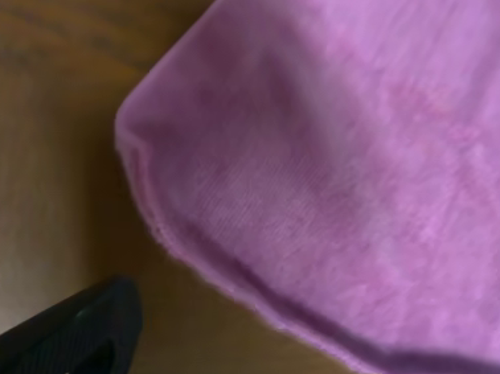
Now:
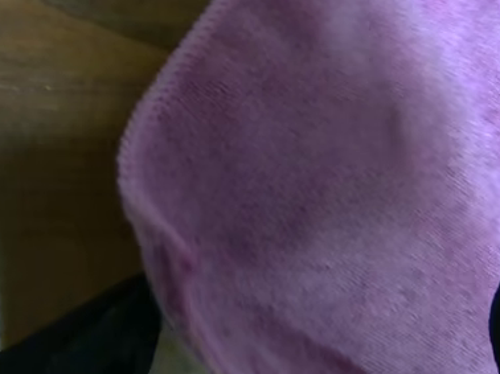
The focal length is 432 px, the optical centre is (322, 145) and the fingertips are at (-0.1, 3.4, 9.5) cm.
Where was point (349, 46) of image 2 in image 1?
[255, 74]
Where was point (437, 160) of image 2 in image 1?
[310, 147]
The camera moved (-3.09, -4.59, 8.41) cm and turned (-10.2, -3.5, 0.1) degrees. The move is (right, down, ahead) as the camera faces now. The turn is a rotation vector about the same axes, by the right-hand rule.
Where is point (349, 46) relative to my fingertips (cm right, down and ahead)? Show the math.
Match in image 1: (255, 74)
Lens distortion: small
Without the rotation = (255, 74) rotated by (10.2, 3.5, -0.1) degrees = (279, -7)
Shift in x = 279 − 349 = -70 px
Pixels from centre = 279 − 322 = -43 px
Depth = (focal length × move right − pixels from centre × move ahead) / shift = (432 × (-3.09) − (-43) × 8.41) / (-70) = (-1334.88 − (-361.63)) / (-70) = -973.25 / (-70) = 13.9 cm
Right of the camera = (x − centre x) × depth / focal length = (349 − 322) × 13.9 / 432 = 0.9 cm
Down from the camera = (y − centre y) × depth / focal length = (46 − 145) × 13.9 / 432 = -3.2 cm
Offset = (right, down, depth) − fingertips = (0.9, -3.2, 13.9) − (-0.1, 3.4, 9.5) = (1.0, -6.6, 4.4) cm
Between the fingers? no
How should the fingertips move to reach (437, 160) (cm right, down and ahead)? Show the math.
Match in image 1: (310, 147)
Lens distortion: small
Without the rotation = (310, 147) rotated by (10.2, 3.5, -0.1) degrees = (336, 69)
Shift in x = 336 − 437 = -101 px
Pixels from centre = 336 − 322 = 14 px
Depth = (focal length × move right − pixels from centre × move ahead) / shift = (432 × (-3.09) − 14 × 8.41) / (-101) = (-1334.88 − 117.74) / (-101) = -1452.62 / (-101) = 14.4 cm
Right of the camera = (x − centre x) × depth / focal length = (437 − 322) × 14.4 / 432 = 3.8 cm
Down from the camera = (y − centre y) × depth / focal length = (160 − 145) × 14.4 / 432 = 0.5 cm
Offset = (right, down, depth) − fingertips = (3.8, 0.5, 14.4) − (-0.1, 3.4, 9.5) = (3.9, -2.9, 4.9) cm
Between the fingers? no
